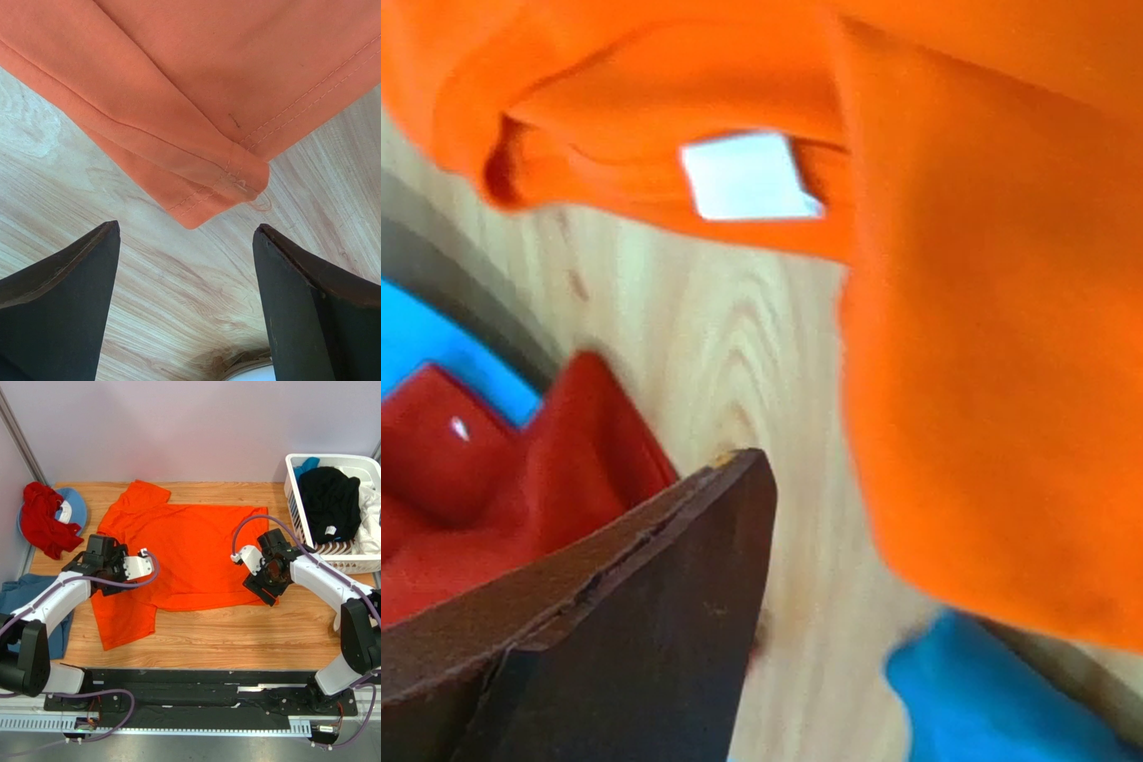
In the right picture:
Q: Looking at this photo, what's the depth of the collar tag near (752, 177), in millimeters? Roughly is fine. Tell me briefly.
A: Approximately 249 mm.
Q: In the actual world, the collar tag near (752, 177) is how far from the surface at (548, 310), in millimeters? Roughly is fine. Tell me briefly.
A: Around 131 mm.
Q: Which lies at the greater depth: the surface at (717, 200) or the surface at (548, 310)? Tell me briefly.
A: The surface at (548, 310), I'd say.
Q: Which one is less deep in the scene, the surface at (519, 38) or the surface at (944, 569)? Answer in a sentence.
A: I'd say the surface at (944, 569).
Q: What's the depth to the surface at (888, 105), in millimeters? Roughly is fine. Tell me briefly.
A: 196 mm or so.
Q: Determine the distance from the surface at (717, 200) to the surface at (519, 38). (in millimeters) Roughly is fine. Answer in a sentence.
A: It's about 73 mm.
